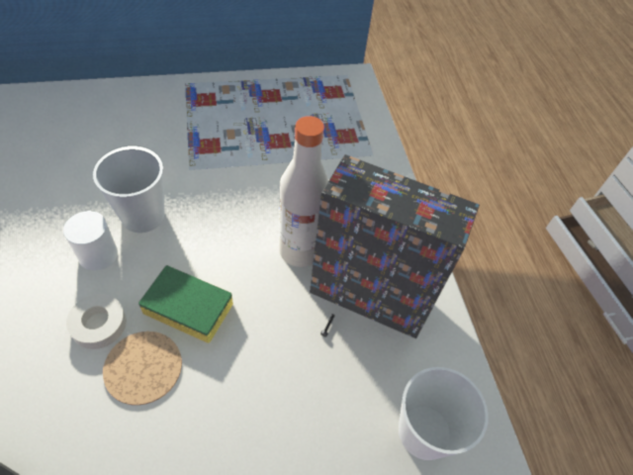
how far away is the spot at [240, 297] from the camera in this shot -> 26.9in.
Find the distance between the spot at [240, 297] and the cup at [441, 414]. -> 11.3in.
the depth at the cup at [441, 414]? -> 23.9in.
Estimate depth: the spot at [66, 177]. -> 30.7in.
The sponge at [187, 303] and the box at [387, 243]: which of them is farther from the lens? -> The sponge.
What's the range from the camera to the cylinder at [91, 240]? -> 25.4in.
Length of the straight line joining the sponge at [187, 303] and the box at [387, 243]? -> 10.4in.
